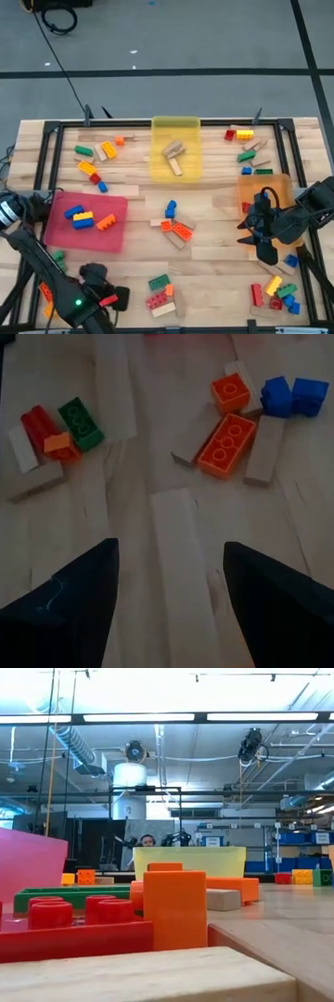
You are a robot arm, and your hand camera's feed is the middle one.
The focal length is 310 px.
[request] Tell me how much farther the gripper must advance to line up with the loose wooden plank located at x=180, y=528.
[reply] 192 mm or so.
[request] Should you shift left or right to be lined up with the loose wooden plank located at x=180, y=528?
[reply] Right, no doubt.
